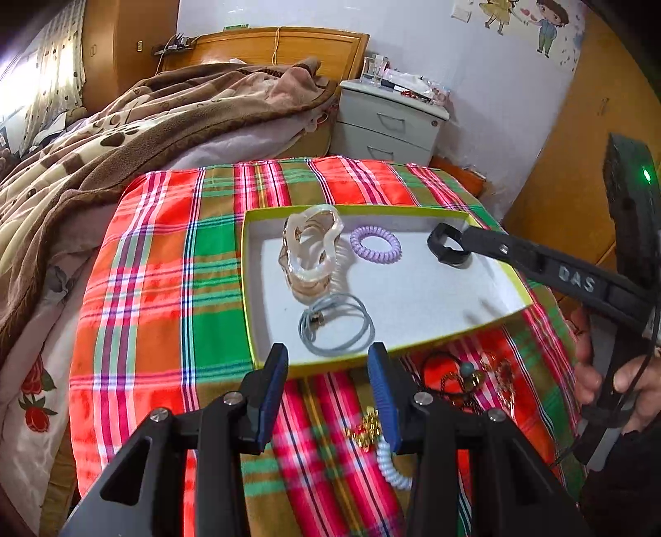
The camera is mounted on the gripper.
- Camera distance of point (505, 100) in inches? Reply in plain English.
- The camera sees point (505, 100) at a depth of 30.6 inches.
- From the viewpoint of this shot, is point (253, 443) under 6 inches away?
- yes
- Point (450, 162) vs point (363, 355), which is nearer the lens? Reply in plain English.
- Point (450, 162) and point (363, 355) differ in depth, and the closer of them is point (363, 355).
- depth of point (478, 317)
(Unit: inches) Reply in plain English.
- The distance between the camera and point (478, 317) comes out to 8.8 inches.
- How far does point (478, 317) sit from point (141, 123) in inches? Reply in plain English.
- Taking depth into account, point (141, 123) and point (478, 317) are 37.0 inches apart.
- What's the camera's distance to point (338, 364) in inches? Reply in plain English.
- Point (338, 364) has a depth from the camera of 6.0 inches.
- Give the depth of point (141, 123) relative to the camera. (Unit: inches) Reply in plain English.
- Point (141, 123) appears at a camera distance of 19.9 inches.
